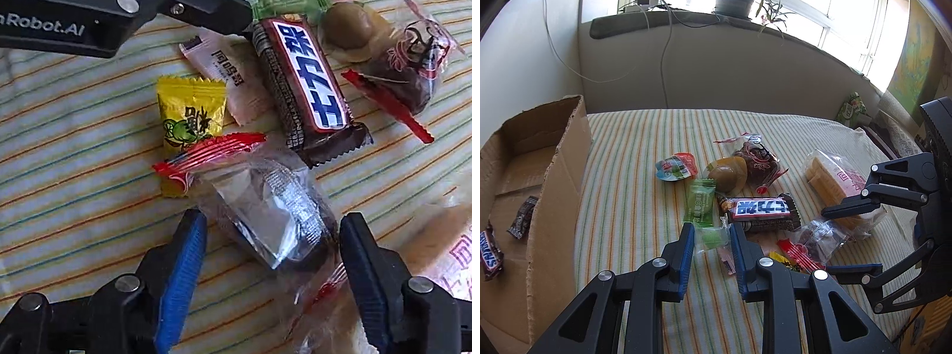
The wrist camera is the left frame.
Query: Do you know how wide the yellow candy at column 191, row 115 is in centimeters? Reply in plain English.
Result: The width of the yellow candy at column 191, row 115 is 2.4 centimeters.
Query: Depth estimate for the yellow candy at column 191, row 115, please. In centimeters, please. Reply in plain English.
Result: In camera coordinates, the yellow candy at column 191, row 115 has a depth of 12.4 centimeters.
